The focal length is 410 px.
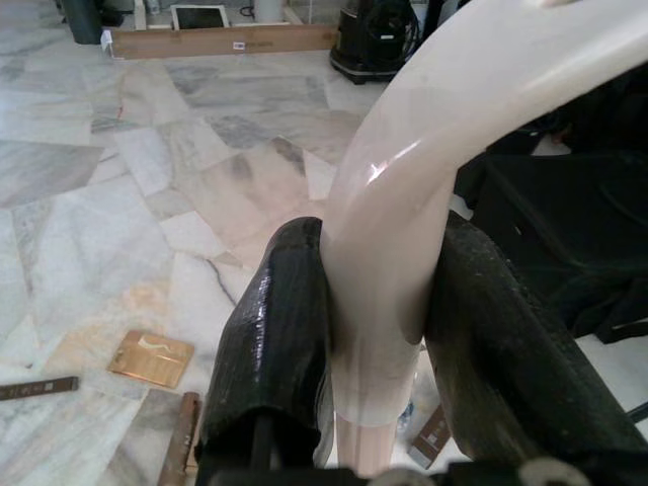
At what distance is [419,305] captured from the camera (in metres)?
0.074

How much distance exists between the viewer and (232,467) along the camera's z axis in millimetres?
83

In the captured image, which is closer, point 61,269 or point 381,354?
point 381,354

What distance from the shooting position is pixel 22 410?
2.383ft

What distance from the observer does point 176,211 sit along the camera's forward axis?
3.613 feet

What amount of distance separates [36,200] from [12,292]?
30.5 cm

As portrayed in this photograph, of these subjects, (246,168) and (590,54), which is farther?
(246,168)

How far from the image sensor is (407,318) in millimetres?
75

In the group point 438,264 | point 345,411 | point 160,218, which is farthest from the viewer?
point 160,218

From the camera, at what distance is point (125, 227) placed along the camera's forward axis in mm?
1045

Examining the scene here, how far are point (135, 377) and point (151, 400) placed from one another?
2.24 inches

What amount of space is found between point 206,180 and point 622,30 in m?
1.202

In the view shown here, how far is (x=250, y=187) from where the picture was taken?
1.193 meters

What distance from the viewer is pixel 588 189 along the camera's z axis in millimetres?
916

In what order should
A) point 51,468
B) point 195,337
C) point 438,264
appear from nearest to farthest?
point 438,264, point 51,468, point 195,337

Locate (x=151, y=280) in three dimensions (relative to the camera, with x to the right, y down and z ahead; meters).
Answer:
(-0.399, 0.100, 0.939)

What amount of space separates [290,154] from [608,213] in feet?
2.871

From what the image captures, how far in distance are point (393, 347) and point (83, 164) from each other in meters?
1.364

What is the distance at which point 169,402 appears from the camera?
0.755m

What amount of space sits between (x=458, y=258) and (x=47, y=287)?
1057 millimetres

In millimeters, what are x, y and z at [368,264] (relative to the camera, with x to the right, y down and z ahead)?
(7, 4, 66)

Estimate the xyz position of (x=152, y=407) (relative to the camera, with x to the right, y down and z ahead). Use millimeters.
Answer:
(-316, 312, 747)

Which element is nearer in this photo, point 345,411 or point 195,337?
point 345,411
